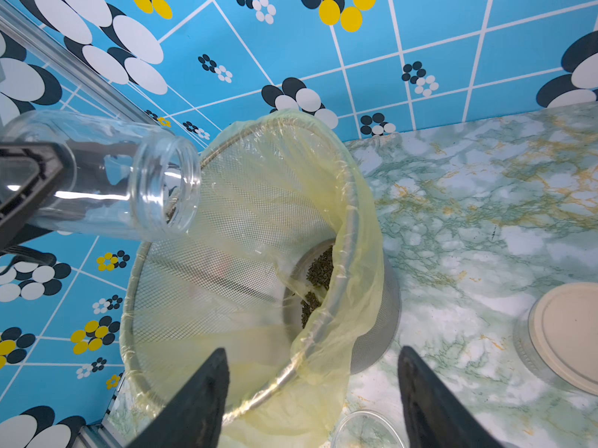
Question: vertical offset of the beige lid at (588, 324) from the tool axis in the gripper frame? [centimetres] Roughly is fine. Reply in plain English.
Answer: In the gripper frame, the vertical correction needed to align with the beige lid at (588, 324) is 8 cm down.

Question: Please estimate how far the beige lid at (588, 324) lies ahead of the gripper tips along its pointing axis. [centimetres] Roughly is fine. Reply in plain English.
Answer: The approach depth from the fingertips to the beige lid at (588, 324) is about 9 cm.

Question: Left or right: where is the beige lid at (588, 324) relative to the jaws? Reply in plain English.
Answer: From the hand's current position, the beige lid at (588, 324) is to the right.

